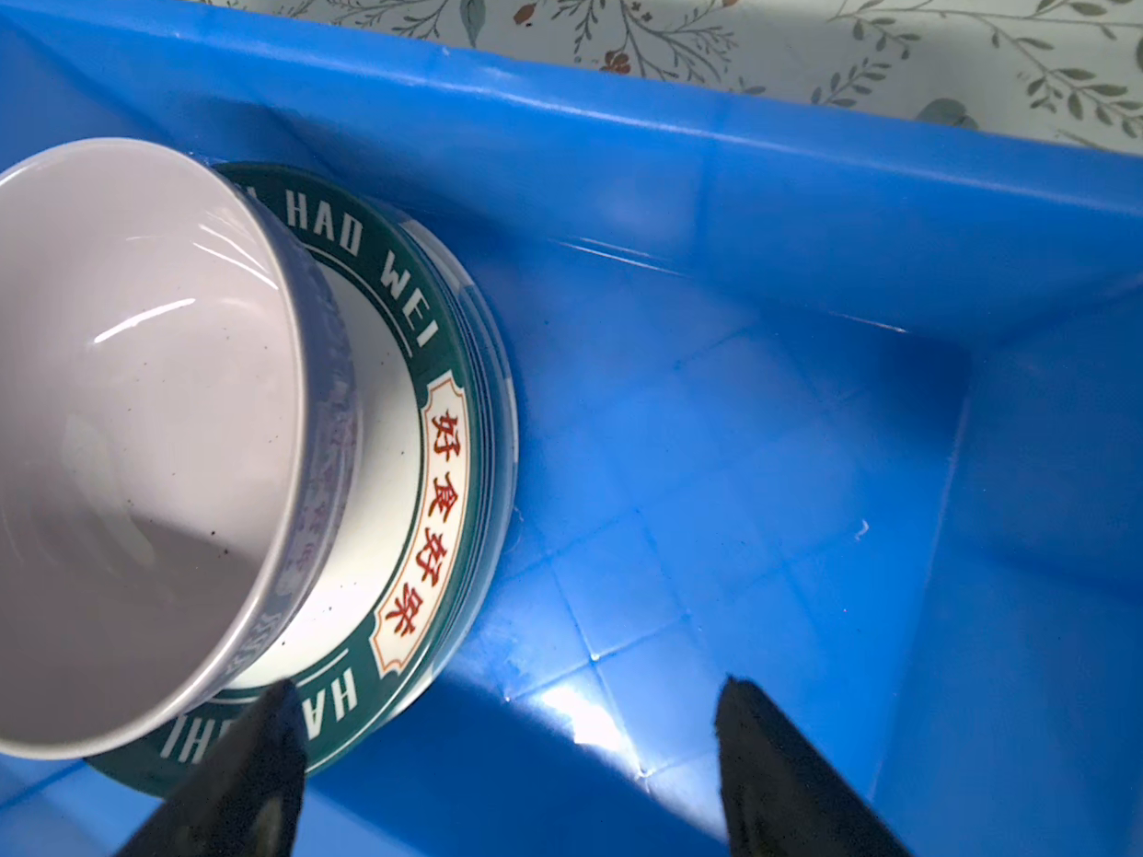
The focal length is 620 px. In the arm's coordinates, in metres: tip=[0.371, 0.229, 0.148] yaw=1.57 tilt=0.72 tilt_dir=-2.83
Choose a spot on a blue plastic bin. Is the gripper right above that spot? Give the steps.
Blue plastic bin: pixel (618, 101)
Spot straight below the gripper: (601, 595)
Gap right in the image ~ 0.018 m
Gap up in the image ~ 0.117 m
Image right, in the arm's axes = (cos(yaw), sin(yaw)) = (cos(1.57), sin(1.57)) = (0.001, 1.000)
Image up, in the arm's axes = (-sin(yaw), cos(yaw)) = (-1.000, 0.001)
Move = gap right * image right + gap up * image up = 0.018 * (0.001, 1.000) + 0.117 * (-1.000, 0.001) = (-0.117, 0.018) m
Target = tip + move = (0.371, 0.229) + (-0.117, 0.018) = (0.254, 0.247) m
Distance to move = sqrt((-0.117)**2 + 0.018**2) = 0.118 m
Lined up (within 0.02 m)? 0.118 >= 0.02, so no
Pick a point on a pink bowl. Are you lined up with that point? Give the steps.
Pink bowl: pixel (74, 437)
Spot straight below the gripper: (601, 595)
Gap right in the image ~ -0.176 m
Gap up in the image ~ 0.051 m
Image right, in the arm's axes = (cos(yaw), sin(yaw)) = (cos(1.57), sin(1.57)) = (0.001, 1.000)
Image up, in the arm's axes = (-sin(yaw), cos(yaw)) = (-1.000, 0.001)
Move = gap right * image right + gap up * image up = -0.176 * (0.001, 1.000) + 0.051 * (-1.000, 0.001) = (-0.051, -0.176) m
Target = tip + move = (0.371, 0.229) + (-0.051, -0.176) = (0.320, 0.053) m
Distance to move = sqrt((-0.051)**2 + (-0.176)**2) = 0.183 m
Lined up (within 0.02 m)? 0.183 >= 0.02, so no
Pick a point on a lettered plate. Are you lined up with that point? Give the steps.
Lettered plate: pixel (419, 359)
Spot straight below the gripper: (601, 595)
Gap right in the image ~ -0.054 m
Gap up in the image ~ 0.074 m
Image right, in the arm's axes = (cos(yaw), sin(yaw)) = (cos(1.57), sin(1.57)) = (0.001, 1.000)
Image up, in the arm's axes = (-sin(yaw), cos(yaw)) = (-1.000, 0.001)
Move = gap right * image right + gap up * image up = -0.054 * (0.001, 1.000) + 0.074 * (-1.000, 0.001) = (-0.074, -0.054) m
Target = tip + move = (0.371, 0.229) + (-0.074, -0.054) = (0.297, 0.175) m
Distance to move = sqrt((-0.074)**2 + (-0.054)**2) = 0.092 m
Lined up (within 0.02 m)? 0.092 >= 0.02, so no
